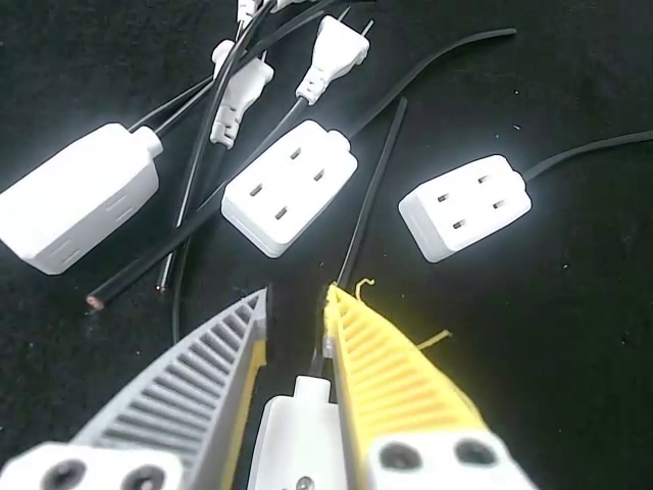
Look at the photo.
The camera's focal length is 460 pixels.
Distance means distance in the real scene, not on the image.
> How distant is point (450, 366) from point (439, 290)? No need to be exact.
~3 cm.
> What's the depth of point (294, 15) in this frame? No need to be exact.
~21 cm.
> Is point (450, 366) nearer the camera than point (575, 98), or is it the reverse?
Point (450, 366).
